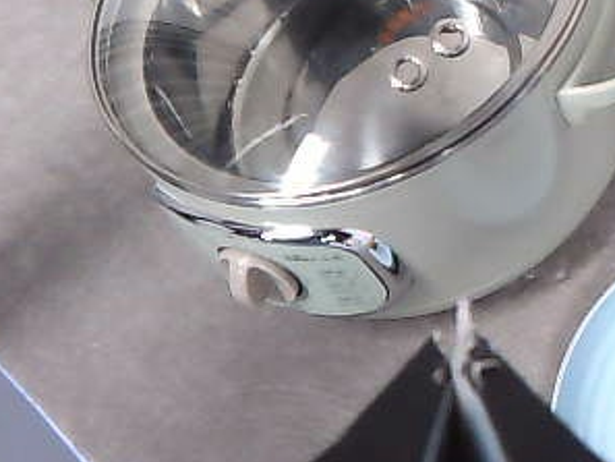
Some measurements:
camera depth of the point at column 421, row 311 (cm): 43.8
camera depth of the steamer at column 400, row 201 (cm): 36.6
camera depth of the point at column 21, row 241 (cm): 61.1
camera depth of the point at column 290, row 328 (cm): 50.5
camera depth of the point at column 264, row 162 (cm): 49.8
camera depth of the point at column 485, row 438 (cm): 10.0
